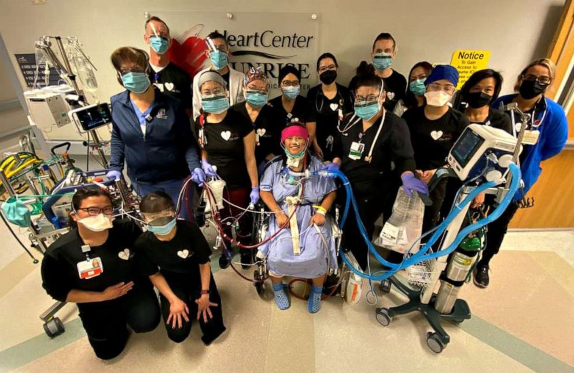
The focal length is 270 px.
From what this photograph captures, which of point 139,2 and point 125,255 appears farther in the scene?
point 139,2

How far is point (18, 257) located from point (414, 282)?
3.54m

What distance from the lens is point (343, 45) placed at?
2439mm

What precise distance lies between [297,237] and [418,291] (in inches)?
39.5

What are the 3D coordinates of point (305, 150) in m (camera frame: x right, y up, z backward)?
(0.13, 0.25, -1.86)

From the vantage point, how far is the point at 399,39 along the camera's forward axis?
7.82 feet

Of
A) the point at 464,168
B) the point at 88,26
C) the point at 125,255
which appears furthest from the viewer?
the point at 88,26

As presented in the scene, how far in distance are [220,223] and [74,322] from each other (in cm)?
125

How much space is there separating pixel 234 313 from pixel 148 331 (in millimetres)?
574

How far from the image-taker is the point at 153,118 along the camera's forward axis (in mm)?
1837

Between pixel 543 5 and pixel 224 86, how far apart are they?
8.56 ft

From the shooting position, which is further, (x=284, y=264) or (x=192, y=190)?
(x=192, y=190)

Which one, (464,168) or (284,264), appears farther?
(284,264)

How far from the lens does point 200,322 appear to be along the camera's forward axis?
1.82 meters

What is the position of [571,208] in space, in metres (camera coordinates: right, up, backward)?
(2.84, -0.22, -2.73)

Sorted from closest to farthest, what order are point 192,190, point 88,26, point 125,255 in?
point 125,255, point 192,190, point 88,26

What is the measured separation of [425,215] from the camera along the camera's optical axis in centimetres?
213

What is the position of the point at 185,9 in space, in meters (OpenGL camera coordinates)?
(-0.91, 1.58, -2.44)

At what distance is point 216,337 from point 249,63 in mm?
2326

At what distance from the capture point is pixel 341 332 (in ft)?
6.22

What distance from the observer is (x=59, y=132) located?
305 centimetres

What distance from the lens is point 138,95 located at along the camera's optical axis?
1807 mm

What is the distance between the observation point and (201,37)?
8.29 feet
